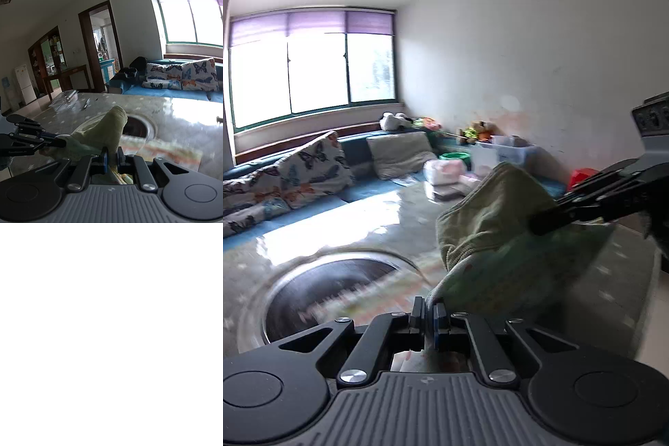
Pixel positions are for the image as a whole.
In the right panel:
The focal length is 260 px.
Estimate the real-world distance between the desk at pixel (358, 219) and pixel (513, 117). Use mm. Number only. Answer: 1844
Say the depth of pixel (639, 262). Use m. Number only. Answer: 0.388
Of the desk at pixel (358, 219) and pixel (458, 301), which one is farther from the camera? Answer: desk at pixel (358, 219)
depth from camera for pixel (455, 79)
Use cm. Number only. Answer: 227.0
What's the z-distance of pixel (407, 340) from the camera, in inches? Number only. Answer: 3.7
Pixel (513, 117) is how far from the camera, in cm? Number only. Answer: 198.3
